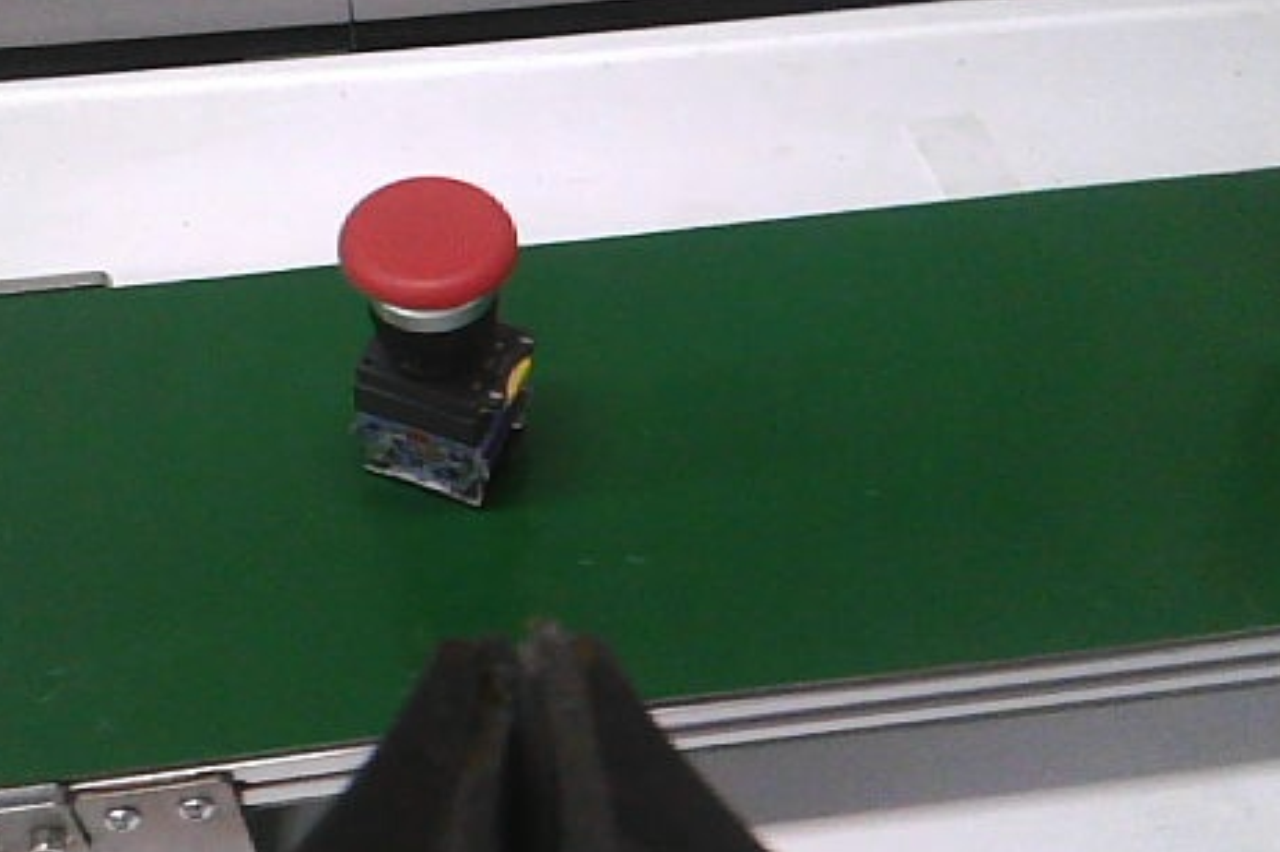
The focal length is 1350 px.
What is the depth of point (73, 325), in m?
0.372
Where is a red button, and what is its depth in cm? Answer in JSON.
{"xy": [429, 244], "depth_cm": 28.3}
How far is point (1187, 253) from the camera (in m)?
0.384
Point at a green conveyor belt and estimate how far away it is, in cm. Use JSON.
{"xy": [89, 540], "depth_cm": 32.6}
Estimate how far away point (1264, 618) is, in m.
0.308
